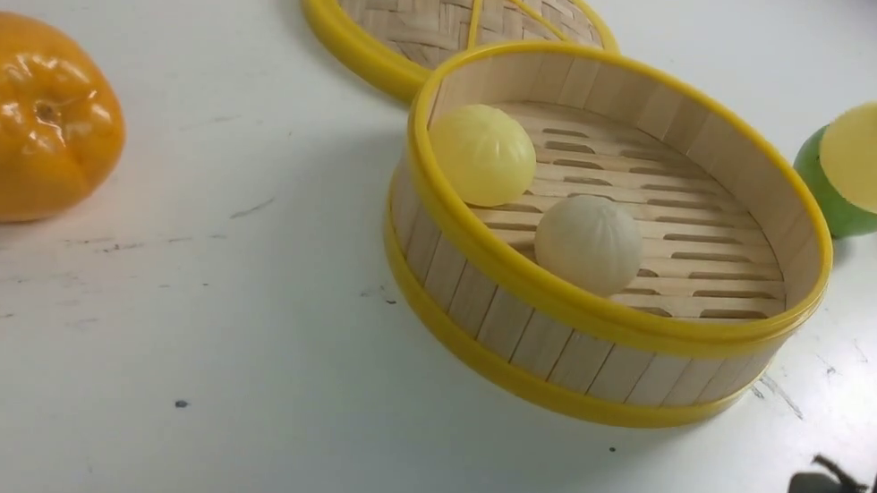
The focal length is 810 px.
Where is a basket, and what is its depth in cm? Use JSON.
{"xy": [591, 306], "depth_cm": 32.7}
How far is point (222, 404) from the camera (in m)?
0.312
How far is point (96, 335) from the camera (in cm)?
31.4
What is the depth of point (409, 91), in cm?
48.6
